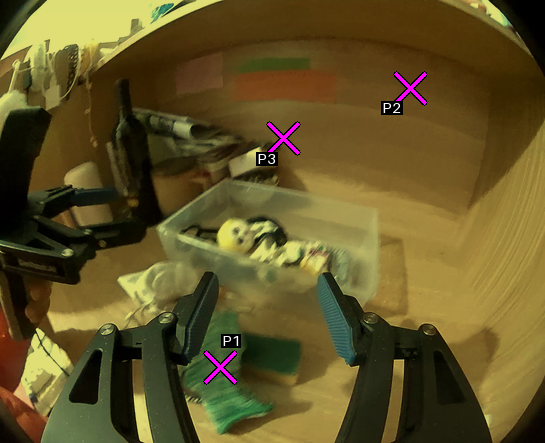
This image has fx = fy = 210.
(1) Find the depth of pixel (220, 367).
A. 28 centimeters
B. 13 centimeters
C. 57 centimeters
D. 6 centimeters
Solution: B
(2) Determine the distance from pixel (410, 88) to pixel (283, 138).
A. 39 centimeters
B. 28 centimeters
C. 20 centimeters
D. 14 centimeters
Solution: B
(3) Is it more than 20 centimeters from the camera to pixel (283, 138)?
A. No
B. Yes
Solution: B
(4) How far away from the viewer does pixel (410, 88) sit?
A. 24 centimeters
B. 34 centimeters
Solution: A
